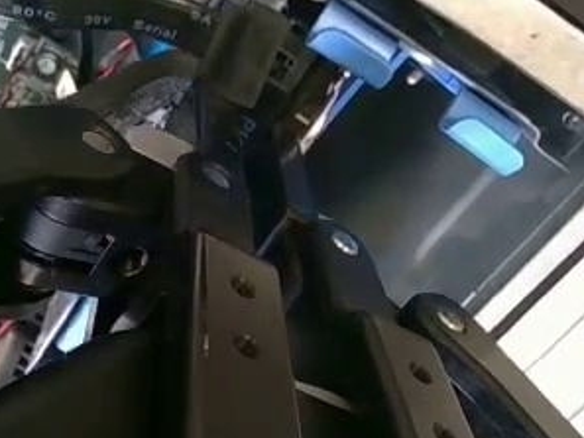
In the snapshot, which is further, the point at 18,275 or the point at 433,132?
the point at 433,132

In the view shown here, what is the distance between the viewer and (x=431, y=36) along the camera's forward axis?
5.74 inches

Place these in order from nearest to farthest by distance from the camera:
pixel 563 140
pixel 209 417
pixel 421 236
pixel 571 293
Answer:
pixel 209 417 → pixel 563 140 → pixel 421 236 → pixel 571 293

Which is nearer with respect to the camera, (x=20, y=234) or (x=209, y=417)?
(x=209, y=417)

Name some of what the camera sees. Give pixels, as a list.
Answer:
- black wire (246, 61)

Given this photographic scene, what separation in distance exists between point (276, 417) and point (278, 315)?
0.017 meters

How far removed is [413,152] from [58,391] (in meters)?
0.164

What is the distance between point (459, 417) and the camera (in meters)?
0.094

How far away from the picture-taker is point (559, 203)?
0.157 metres

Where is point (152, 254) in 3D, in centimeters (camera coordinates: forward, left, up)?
(10.8, 2.0, -0.5)

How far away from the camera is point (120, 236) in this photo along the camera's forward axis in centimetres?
10.9

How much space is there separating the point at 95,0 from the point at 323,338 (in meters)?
0.057

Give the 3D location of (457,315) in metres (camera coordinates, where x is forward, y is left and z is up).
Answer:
(0.125, -0.025, -0.015)

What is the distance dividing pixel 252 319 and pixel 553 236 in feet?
0.276

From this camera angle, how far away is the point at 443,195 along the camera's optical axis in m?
0.203

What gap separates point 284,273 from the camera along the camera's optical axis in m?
0.127

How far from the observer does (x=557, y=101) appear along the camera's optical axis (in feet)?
0.491

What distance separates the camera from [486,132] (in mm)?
147
